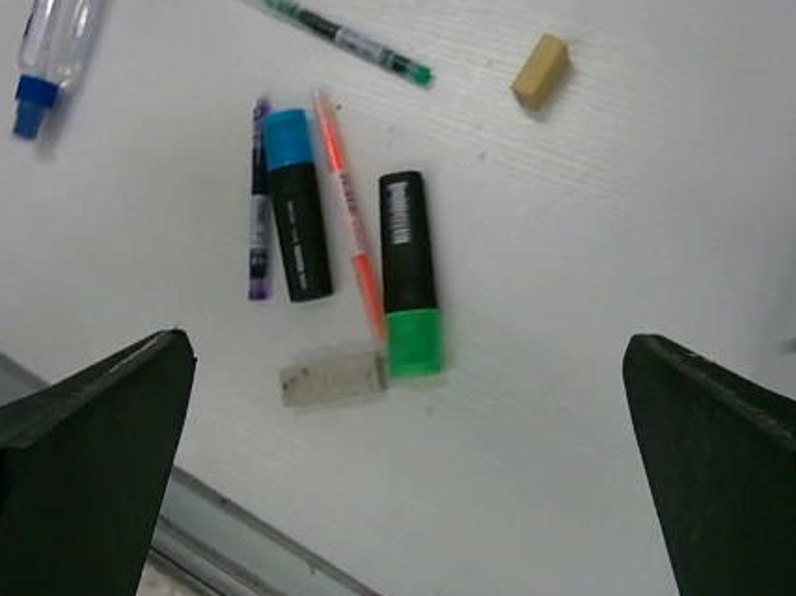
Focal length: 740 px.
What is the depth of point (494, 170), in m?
0.377
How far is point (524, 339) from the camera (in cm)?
35.9
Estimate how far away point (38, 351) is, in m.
0.442
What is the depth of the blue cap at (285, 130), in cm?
42.5
